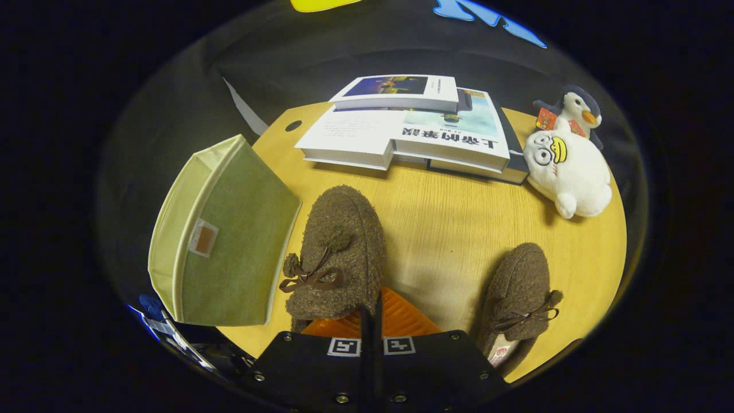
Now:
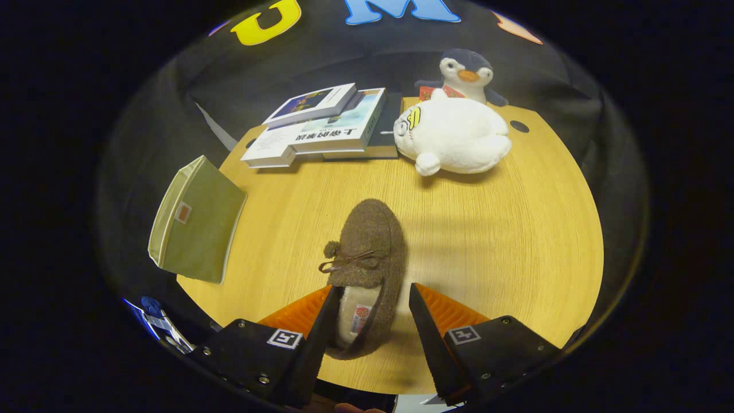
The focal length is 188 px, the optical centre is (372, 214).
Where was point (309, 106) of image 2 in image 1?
[408, 91]
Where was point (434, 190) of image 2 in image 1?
[556, 230]
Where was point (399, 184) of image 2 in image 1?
[527, 219]
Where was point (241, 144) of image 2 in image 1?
[279, 126]
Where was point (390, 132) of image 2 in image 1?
[519, 153]
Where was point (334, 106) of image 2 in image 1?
[453, 101]
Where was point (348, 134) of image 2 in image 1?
[491, 147]
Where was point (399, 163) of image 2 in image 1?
[522, 192]
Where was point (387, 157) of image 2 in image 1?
[509, 181]
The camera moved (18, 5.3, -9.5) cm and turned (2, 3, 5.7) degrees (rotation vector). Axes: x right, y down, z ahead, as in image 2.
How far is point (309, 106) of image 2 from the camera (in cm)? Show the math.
Match in image 1: (408, 91)
Lens distortion: too large to triangulate
Estimated depth ≈ 37.1 cm
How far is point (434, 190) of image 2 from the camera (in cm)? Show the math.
Match in image 1: (556, 230)
Lens distortion: too large to triangulate
Estimated depth ≈ 29.9 cm
